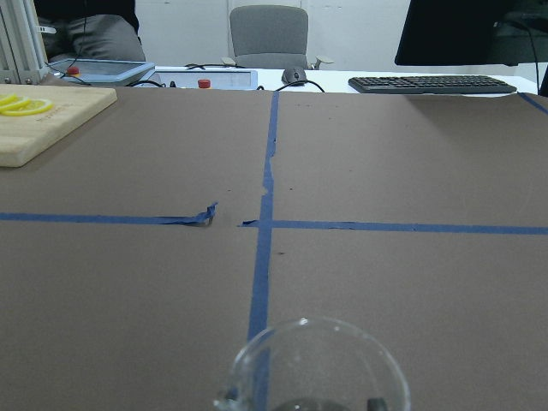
[request] I need to know if the surface at (373, 221) is closer than 0.7 metres to the camera.
[reply] Yes.
[request] What's the depth of the surface at (306, 119) in this frame, in m?
[reply] Around 0.535 metres.
[request] the depth at the surface at (128, 65), in m?
[reply] Around 1.141 metres.
[request] Find the distance between the surface at (168, 300) and the camera. Report lengths in m.
[reply] Around 0.234 metres.
[request] Report the depth value at the surface at (460, 262). Report lengths in m.
[reply] Around 0.273 metres.
[request] how far away is the surface at (168, 300) from the surface at (460, 262)
Report lengths in m.
[reply] Around 0.195 metres.
[request] How far from the camera would you say the surface at (97, 69) is, in m?
[reply] Around 1.083 metres.
